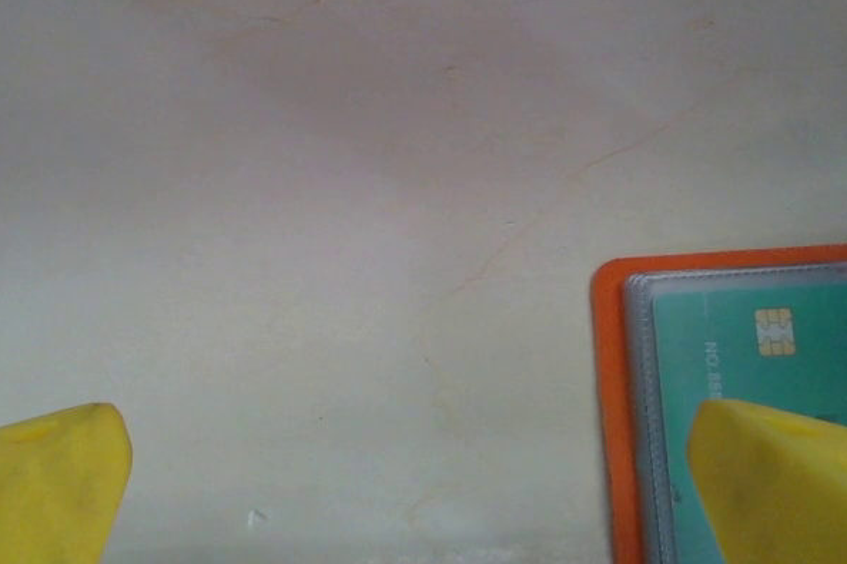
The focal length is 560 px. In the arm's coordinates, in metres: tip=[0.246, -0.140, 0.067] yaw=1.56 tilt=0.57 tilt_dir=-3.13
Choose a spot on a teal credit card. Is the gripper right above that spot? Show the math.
Teal credit card: at (762, 336)
Going straight down, the gripper lands at: (409, 380)
Gap right in the picture ≈ 0.084 m
Gap up in the picture ≈ 0.011 m
Picture right, in the arm's axes = (cos(yaw), sin(yaw)) = (cos(1.56), sin(1.56)) = (0.011, 1.000)
Picture up, in the arm's axes = (-sin(yaw), cos(yaw)) = (-1.000, 0.011)
Move = gap right · picture right + gap up · picture up = 0.084 · (0.011, 1.000) + 0.011 · (-1.000, 0.011) = (-0.010, 0.084) m
Goal = tip + move = (0.246, -0.140) + (-0.010, 0.084) = (0.236, -0.056) m
Distance to move = √((-0.010)² + 0.084²) = 0.085 m
Lined up (within 0.02 m)? 0.085 ≥ 0.02, so no
